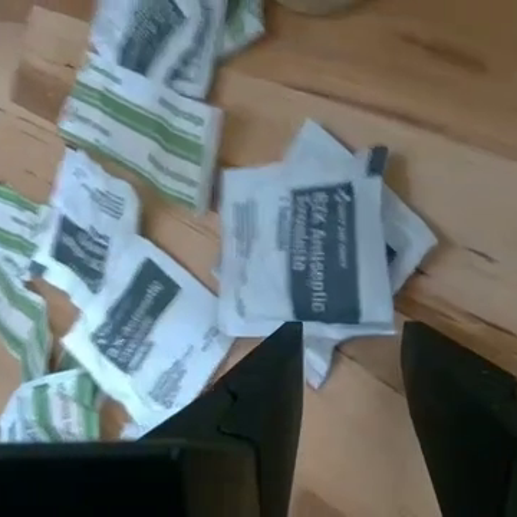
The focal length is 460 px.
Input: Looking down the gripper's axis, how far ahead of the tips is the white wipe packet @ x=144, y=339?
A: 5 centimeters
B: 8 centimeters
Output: A: 5 centimeters
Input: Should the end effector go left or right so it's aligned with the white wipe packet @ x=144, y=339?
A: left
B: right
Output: A: left
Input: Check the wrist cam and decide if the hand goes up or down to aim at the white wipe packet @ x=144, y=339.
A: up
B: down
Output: B: down
